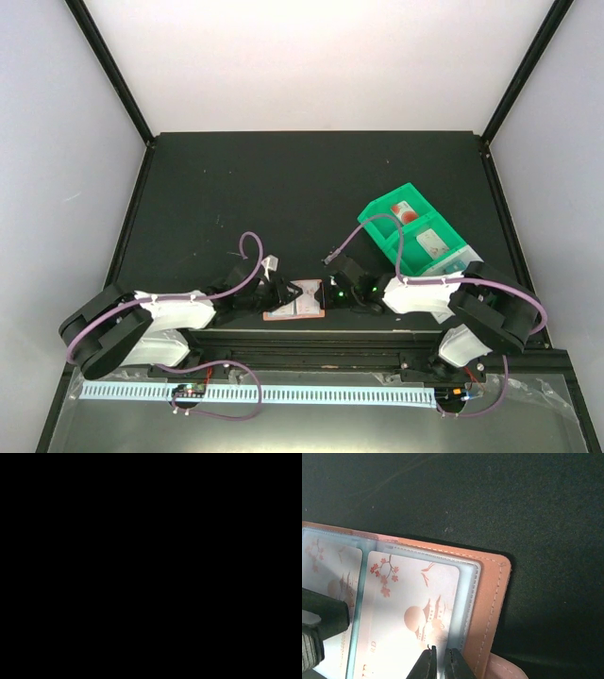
To line up with the blossom-printed card at pixel x=410, y=612, the gripper must shift left.
The blossom-printed card at pixel x=410, y=612 lies ahead of the gripper tips, along the gripper axis, by 0.018 metres.
